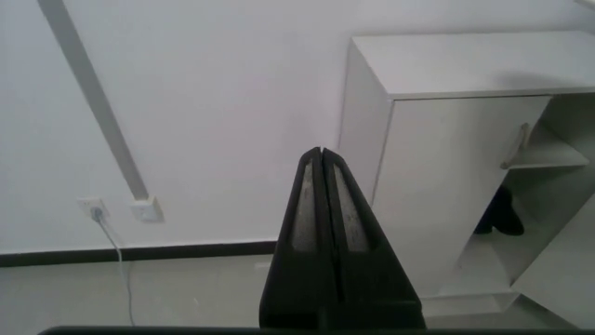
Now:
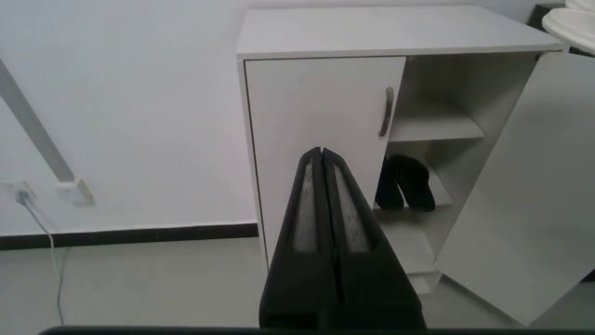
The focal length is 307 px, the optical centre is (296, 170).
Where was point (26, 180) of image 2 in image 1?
[102, 199]
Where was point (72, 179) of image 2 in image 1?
[146, 197]
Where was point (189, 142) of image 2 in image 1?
[268, 162]
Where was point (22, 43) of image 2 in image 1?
[124, 70]
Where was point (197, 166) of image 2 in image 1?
[272, 184]
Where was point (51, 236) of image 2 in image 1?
[119, 251]
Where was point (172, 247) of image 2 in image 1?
[235, 261]
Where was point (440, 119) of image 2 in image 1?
[537, 144]
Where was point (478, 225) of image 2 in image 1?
[574, 251]
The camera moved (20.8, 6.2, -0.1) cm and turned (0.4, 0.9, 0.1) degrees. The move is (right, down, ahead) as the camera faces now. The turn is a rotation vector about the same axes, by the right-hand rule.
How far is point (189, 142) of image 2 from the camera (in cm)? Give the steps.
In image 1: (268, 162)
Lens distortion: small
Without the rotation = (268, 162) rotated by (-0.4, -0.9, -0.1) degrees = (263, 164)
Parallax in x = 263 - 189 = 74 px
Pixels from centre = 263 - 296 = -33 px
Depth = (focal length · move right - pixels from centre · move ahead) / parallax = (307 · 20.8 - (-33) · (-0.1)) / 74 = (6385.6 - 3.3) / 74 = 6382.3 / 74 = 86.2 cm
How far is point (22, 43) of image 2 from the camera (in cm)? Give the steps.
In image 1: (124, 70)
Lens distortion: small
Without the rotation = (124, 70) rotated by (-0.4, -0.9, -0.1) degrees = (118, 72)
Parallax in x = 118 - 22 = 96 px
Pixels from centre = 118 - 296 = -178 px
Depth = (focal length · move right - pixels from centre · move ahead) / parallax = (307 · 20.8 - (-178) · (-0.1)) / 96 = (6385.6 - 17.8) / 96 = 6367.8 / 96 = 66.3 cm
